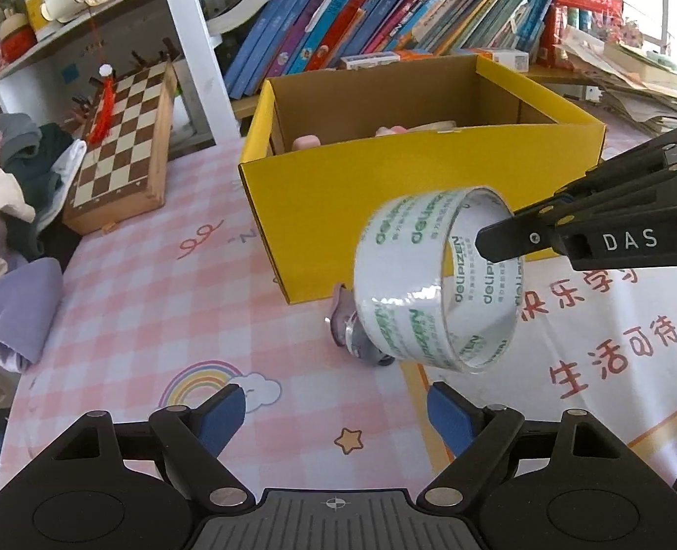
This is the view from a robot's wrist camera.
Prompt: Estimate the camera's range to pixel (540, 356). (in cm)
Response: Approx. 20.8cm

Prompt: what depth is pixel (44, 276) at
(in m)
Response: Approx. 0.292m

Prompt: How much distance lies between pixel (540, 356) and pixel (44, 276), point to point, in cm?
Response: Approx. 44.8cm

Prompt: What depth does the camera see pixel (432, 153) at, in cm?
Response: Approx. 19.6cm

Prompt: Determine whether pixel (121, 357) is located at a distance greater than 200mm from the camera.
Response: Yes

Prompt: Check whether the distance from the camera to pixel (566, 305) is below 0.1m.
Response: No

